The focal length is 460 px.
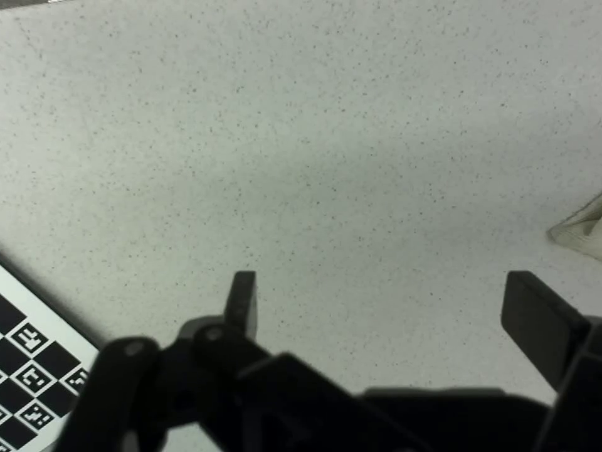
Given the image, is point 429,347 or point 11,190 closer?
point 11,190

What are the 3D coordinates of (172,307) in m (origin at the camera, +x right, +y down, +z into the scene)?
(-0.118, 0.075, 0.416)

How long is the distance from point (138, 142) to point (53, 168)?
0.236ft

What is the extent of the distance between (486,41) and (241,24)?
0.593ft

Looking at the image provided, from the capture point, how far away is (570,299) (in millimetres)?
443

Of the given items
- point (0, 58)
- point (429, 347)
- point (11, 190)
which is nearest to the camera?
point (0, 58)

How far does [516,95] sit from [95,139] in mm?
328

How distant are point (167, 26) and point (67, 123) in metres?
0.11

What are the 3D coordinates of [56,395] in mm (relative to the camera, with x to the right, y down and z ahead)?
(-232, 161, 431)

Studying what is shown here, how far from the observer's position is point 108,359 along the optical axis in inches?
4.07

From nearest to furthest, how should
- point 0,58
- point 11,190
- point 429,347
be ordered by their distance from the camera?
point 0,58 → point 11,190 → point 429,347

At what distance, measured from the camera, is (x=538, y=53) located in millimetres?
352

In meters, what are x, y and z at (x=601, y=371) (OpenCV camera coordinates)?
(0.060, 0.029, 0.094)

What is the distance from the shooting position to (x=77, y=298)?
40.5 cm

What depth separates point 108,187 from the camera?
14.47 inches

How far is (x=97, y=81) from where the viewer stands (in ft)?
1.10

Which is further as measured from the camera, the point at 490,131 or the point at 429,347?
the point at 429,347

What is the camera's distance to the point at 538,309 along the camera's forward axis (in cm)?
13.9

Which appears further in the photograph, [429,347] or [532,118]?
[429,347]

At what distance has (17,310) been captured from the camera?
1.291ft

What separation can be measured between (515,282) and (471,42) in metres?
0.25

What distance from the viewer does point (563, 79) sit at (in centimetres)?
36.0
